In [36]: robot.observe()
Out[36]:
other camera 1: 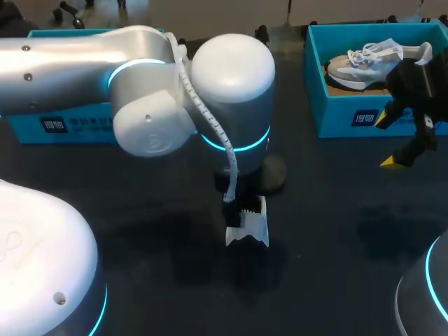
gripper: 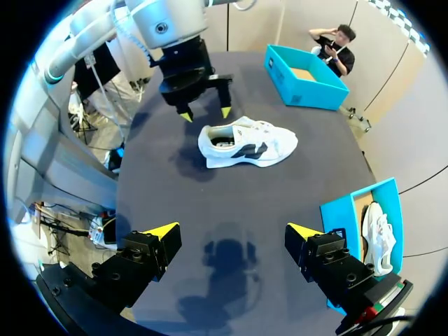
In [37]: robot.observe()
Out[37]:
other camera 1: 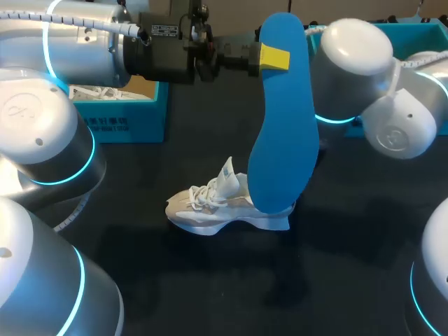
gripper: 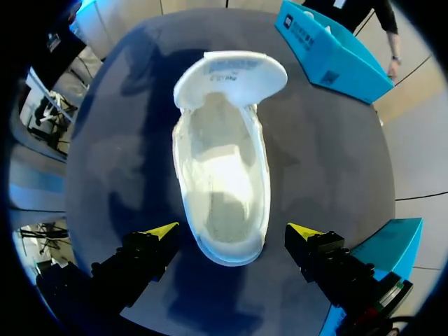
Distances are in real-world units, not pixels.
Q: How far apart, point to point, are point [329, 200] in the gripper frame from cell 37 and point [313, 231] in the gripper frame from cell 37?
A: 7.7in
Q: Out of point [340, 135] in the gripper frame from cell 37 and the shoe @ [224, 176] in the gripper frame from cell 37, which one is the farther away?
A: point [340, 135] in the gripper frame from cell 37
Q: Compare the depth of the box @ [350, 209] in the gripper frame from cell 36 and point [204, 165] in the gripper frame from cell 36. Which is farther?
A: point [204, 165] in the gripper frame from cell 36
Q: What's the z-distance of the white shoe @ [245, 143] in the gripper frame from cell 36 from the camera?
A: 13.8in
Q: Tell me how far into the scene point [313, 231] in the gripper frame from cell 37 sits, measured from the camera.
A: 3.3in
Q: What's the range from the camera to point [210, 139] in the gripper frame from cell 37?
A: 8.0in
